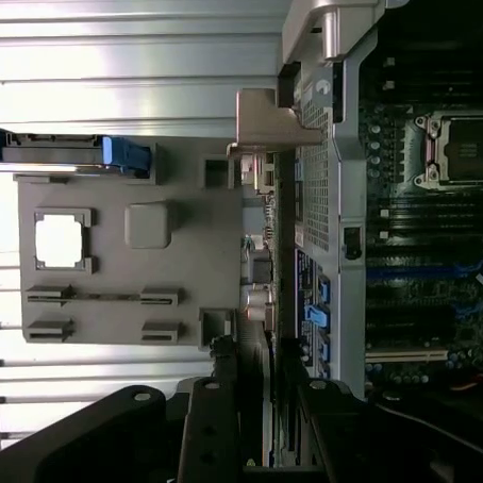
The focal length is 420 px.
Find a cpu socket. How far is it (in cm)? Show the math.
Pixel: (469, 143)
Opposite edges: (467, 111), (467, 188)
Size in the image = 188 - 111 = 77 px
True size ≈ 7.3 cm
Depth = focal length * true size / size in the image = 420 * 7.3 / 77 = 39.8 cm
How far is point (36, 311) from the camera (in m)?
0.417
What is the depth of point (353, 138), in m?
0.259
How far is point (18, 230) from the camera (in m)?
0.411
